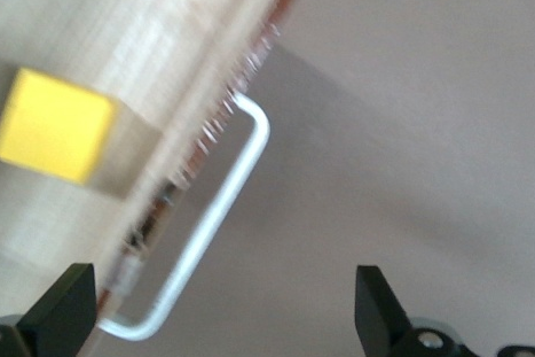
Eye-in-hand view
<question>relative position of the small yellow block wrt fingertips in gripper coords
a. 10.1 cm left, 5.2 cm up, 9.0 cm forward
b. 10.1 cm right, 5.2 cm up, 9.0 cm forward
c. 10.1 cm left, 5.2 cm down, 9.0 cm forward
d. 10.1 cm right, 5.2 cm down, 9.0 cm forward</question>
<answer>a</answer>
